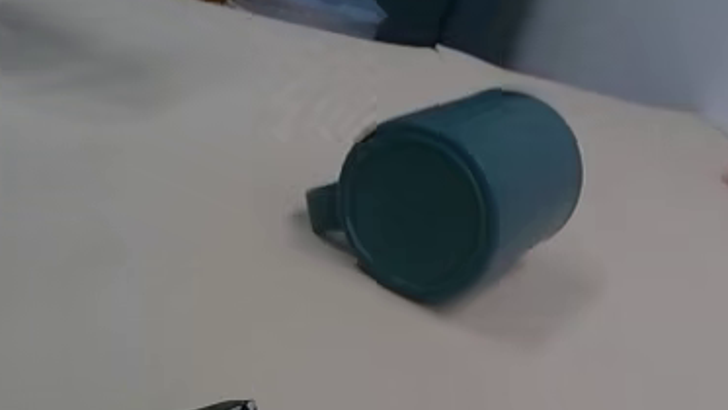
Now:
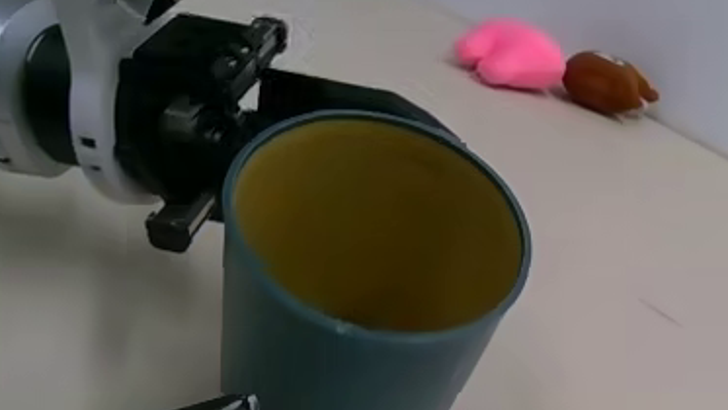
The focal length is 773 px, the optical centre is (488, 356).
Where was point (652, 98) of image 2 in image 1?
out of view
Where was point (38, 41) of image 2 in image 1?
moved
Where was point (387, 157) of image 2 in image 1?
moved
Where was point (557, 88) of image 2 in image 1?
out of view
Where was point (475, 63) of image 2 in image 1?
out of view
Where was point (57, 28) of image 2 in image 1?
moved
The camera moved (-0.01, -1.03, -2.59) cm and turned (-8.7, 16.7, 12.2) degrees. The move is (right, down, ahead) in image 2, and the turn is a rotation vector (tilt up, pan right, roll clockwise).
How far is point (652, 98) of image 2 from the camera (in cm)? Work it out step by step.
In image 1: out of view, so can't triangulate
Estimated depth ~ 76.2 cm
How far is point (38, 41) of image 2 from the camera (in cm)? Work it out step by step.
In image 1: it moved, so can't triangulate
Estimated depth ~ 25.0 cm
